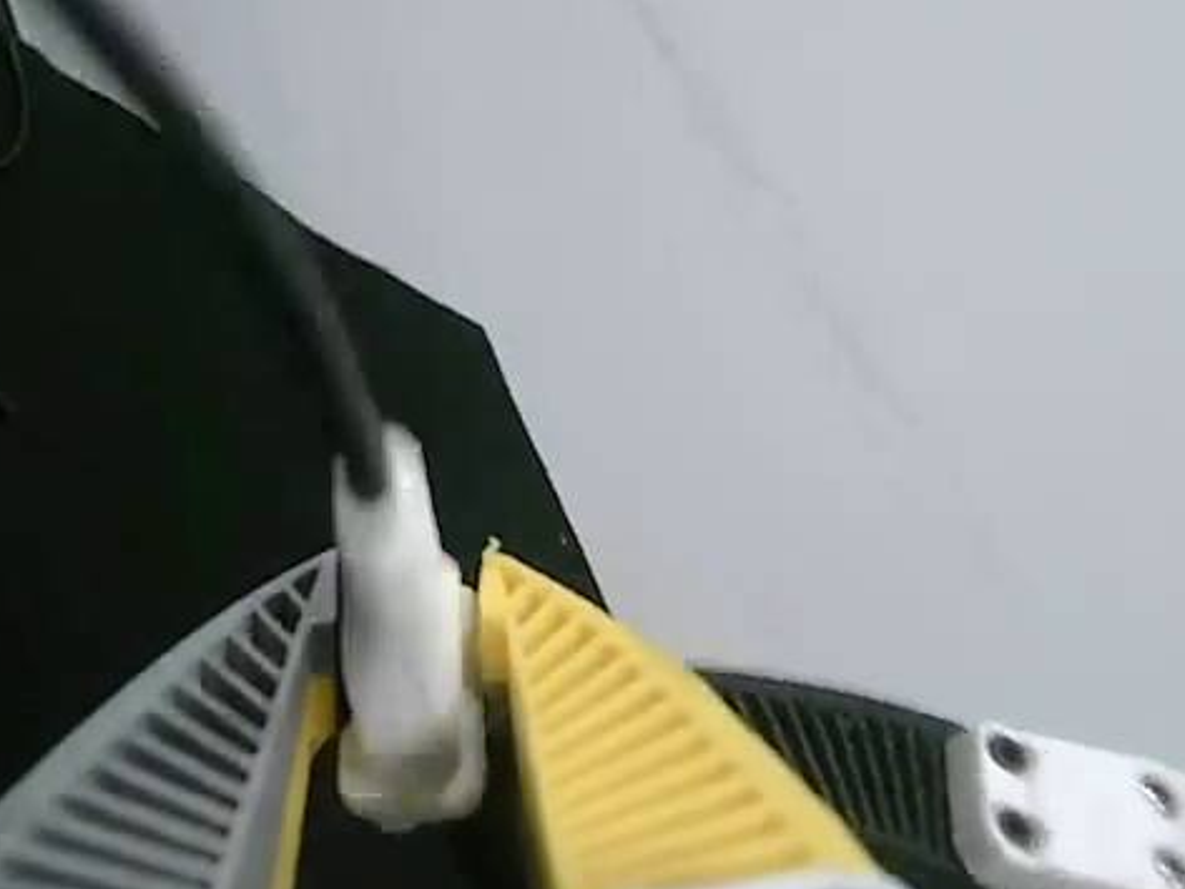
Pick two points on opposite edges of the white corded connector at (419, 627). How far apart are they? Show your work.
True size ≈ 1.3 cm
Endpoints: (342, 629), (472, 627)
Size in pixels = sqrt((472 - 342)^2 + (629 - 627)^2) = 130 px
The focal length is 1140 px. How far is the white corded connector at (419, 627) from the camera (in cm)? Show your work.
Distance from the camera = focal length * true size / size in pixels = 1140 * 1.3 / 130 = 11.4 cm
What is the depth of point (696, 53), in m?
0.661
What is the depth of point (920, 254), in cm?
62.3
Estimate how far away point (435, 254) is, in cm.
73.1
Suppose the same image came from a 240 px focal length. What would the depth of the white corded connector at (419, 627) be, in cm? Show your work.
Distance from the camera = focal length * true size / size in pixels = 240 * 1.3 / 130 = 2.4 cm
